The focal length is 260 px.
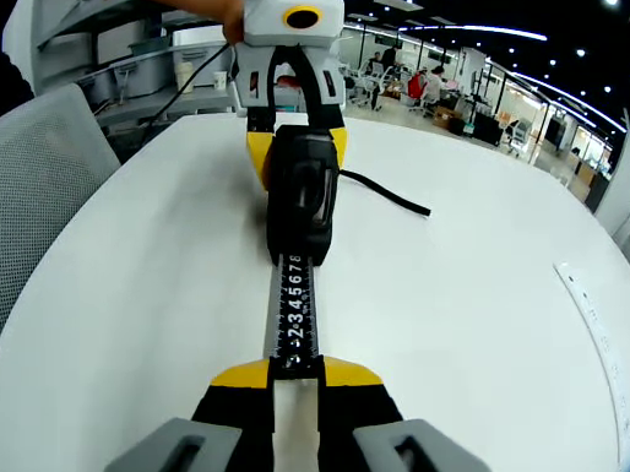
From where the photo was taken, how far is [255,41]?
0.524 ft

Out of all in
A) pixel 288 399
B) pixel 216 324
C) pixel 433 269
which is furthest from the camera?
pixel 433 269

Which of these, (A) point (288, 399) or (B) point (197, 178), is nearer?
(A) point (288, 399)

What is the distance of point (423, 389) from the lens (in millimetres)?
123

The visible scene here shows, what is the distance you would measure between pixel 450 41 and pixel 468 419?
6.945 meters

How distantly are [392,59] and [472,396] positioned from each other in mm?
6358

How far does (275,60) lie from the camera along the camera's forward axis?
7.26 inches

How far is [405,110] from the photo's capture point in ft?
14.426

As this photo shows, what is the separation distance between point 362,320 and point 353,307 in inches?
0.45

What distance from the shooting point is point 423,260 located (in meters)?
0.207

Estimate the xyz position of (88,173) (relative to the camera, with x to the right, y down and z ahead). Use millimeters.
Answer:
(-305, -87, 245)

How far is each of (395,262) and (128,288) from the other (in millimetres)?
205

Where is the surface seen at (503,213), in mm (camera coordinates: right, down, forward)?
(269, -32, 299)

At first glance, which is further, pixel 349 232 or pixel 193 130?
pixel 193 130

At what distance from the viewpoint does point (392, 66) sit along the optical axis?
180.64 inches

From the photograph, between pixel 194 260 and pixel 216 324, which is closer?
pixel 216 324

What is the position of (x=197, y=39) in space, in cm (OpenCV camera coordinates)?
(-119.3, -208.0, 194.6)

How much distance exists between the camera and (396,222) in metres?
0.243

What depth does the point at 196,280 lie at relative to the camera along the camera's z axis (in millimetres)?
165

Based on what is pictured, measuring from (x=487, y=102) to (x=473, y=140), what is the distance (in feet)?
3.746

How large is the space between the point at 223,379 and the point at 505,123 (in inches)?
234.56

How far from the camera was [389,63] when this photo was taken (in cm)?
473.7

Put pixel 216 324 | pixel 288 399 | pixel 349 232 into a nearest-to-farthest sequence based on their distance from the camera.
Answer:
pixel 288 399 < pixel 216 324 < pixel 349 232
